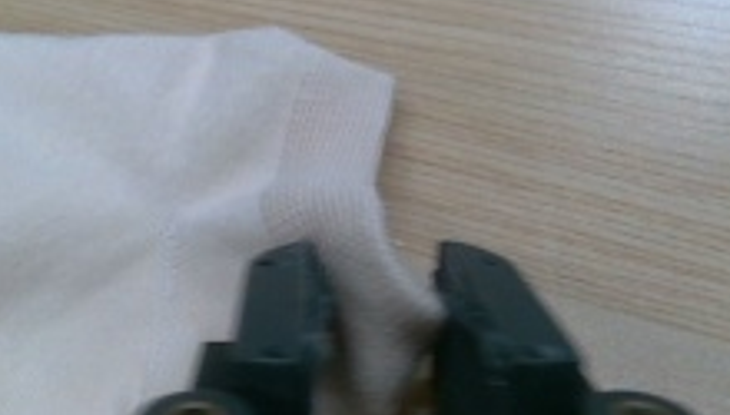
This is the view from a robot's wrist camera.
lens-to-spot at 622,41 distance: 146 millimetres
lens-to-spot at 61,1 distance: 162 millimetres
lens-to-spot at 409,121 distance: 138 millimetres
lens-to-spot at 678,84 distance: 139 millimetres
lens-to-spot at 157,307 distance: 99 millimetres
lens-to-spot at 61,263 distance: 104 millimetres
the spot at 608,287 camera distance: 117 millimetres
